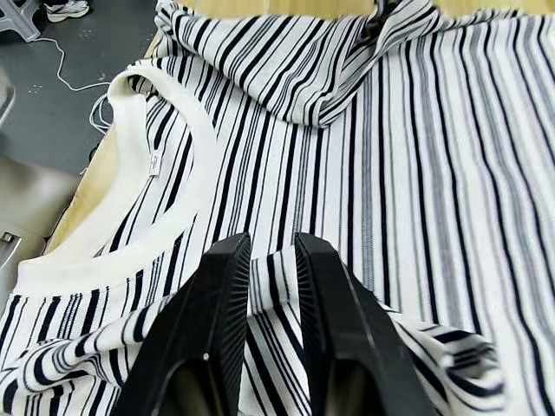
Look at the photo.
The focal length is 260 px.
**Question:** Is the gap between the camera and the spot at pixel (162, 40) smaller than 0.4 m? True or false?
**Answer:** true

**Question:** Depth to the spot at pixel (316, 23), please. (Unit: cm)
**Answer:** 20.2 cm

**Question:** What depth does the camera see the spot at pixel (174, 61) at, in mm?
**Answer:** 196 mm

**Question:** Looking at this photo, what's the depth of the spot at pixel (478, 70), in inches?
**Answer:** 7.0 in

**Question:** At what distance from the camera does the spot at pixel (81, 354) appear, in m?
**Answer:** 0.110 m

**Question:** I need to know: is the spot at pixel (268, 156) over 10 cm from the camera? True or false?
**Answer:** true

